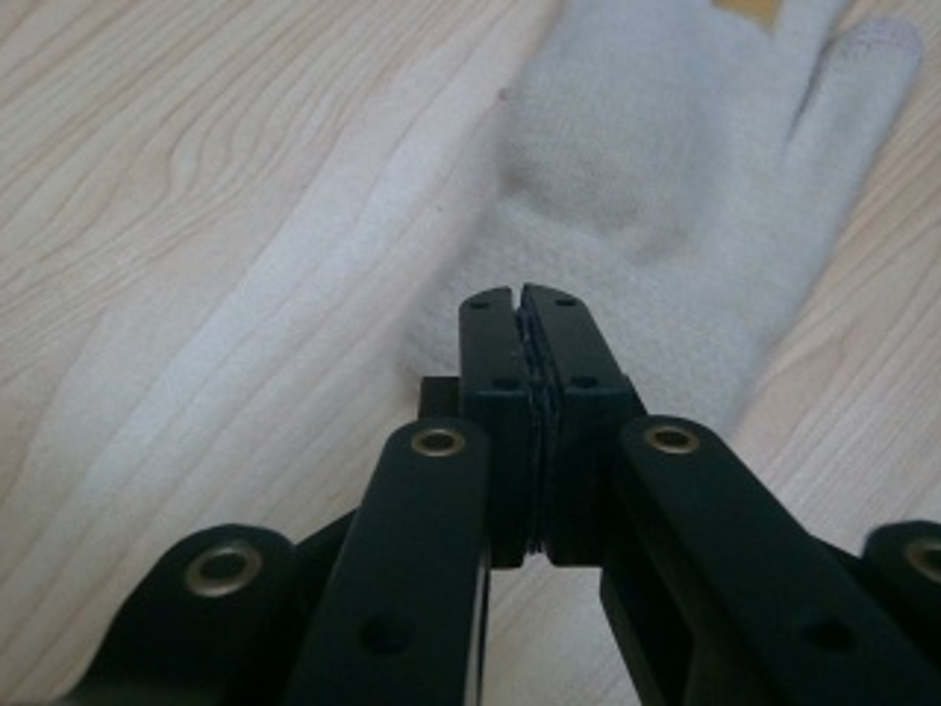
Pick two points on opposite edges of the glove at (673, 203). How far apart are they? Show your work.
Actual span ~ 9.4 cm
Edges: (504, 131), (823, 268)
Span in pixels = sqrt((823 - 504)**2 + (268 - 131)**2) = 347 px
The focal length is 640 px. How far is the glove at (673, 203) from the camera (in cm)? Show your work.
Distance = focal length * actual span / span in pixels = 640 * 9.4 / 347 = 17.3 cm
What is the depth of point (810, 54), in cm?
18.8
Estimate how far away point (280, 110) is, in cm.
17.9
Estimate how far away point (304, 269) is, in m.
0.165
